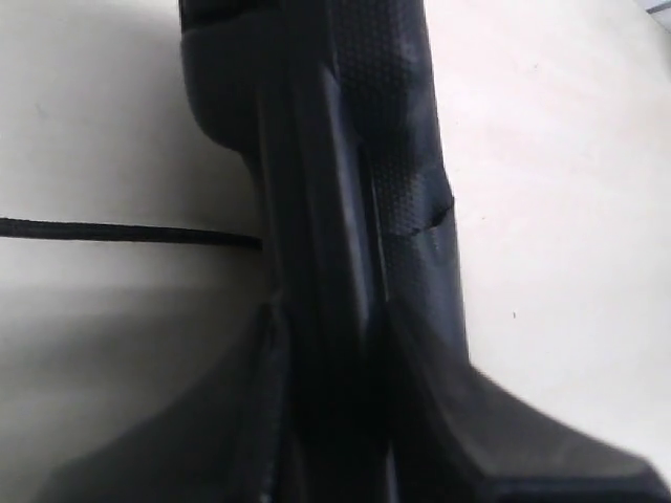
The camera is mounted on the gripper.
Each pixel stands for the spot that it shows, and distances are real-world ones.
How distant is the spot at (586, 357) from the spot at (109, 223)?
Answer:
The actual distance between the spot at (109, 223) and the spot at (586, 357) is close to 462mm.
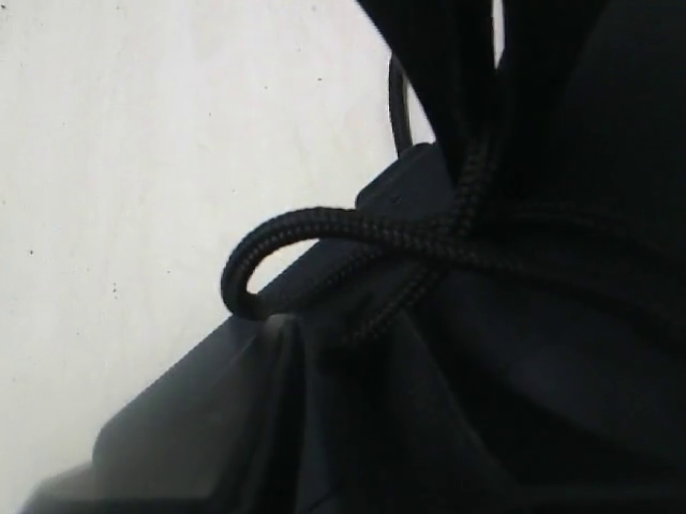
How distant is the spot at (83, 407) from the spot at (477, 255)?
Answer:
The actual distance between the spot at (477, 255) and the spot at (83, 407) is close to 244mm.
